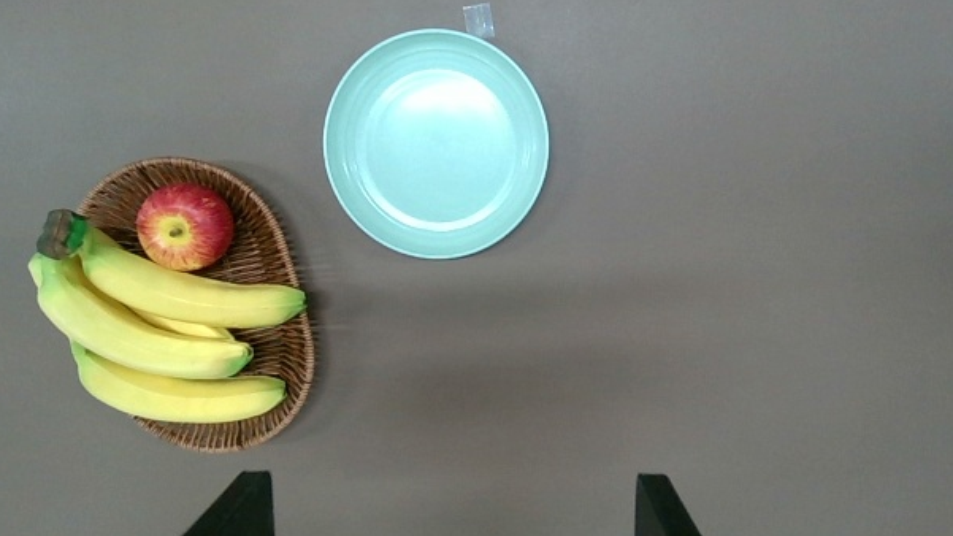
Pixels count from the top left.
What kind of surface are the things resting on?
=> A plain grey surface
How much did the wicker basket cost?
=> The photo can't show its price
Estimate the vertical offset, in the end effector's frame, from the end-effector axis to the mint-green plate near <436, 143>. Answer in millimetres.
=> Up 127 mm.
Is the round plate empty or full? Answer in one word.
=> Empty
